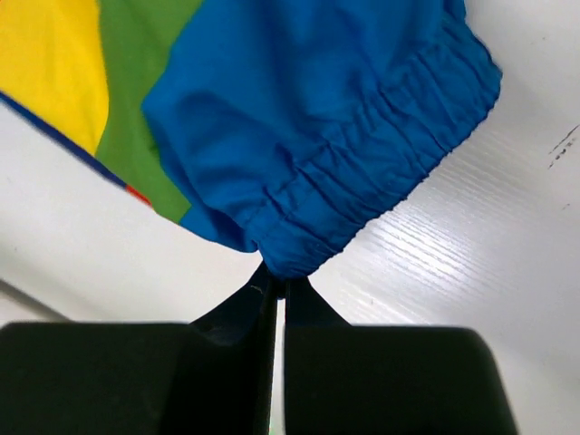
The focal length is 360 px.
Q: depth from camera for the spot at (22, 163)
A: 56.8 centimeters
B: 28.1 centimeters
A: B: 28.1 centimeters
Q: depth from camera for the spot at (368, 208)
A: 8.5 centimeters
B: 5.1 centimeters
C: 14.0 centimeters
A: C: 14.0 centimeters
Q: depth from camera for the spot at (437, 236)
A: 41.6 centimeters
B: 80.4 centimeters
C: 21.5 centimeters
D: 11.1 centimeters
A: C: 21.5 centimeters
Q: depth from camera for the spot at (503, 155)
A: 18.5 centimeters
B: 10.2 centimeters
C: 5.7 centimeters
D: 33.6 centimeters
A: A: 18.5 centimeters
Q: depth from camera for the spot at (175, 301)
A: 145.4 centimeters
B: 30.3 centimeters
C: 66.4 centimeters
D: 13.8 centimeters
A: B: 30.3 centimeters
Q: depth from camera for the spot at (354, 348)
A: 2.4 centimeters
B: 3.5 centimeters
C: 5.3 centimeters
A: B: 3.5 centimeters
